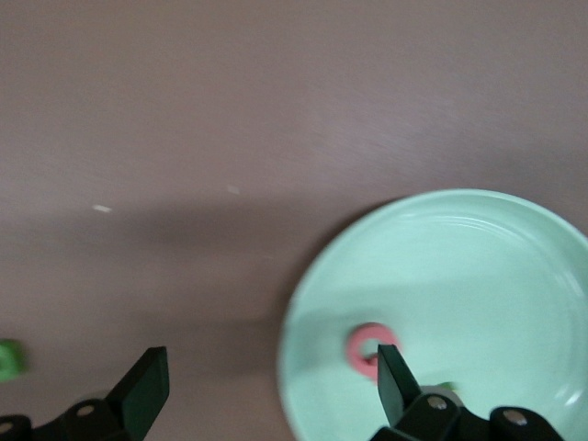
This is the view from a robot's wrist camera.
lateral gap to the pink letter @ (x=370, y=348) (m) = 0.06 to the right
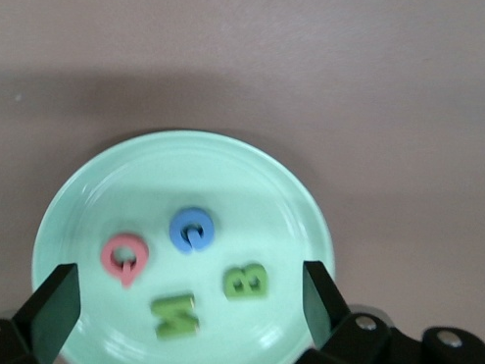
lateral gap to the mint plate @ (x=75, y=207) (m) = 0.08 to the left
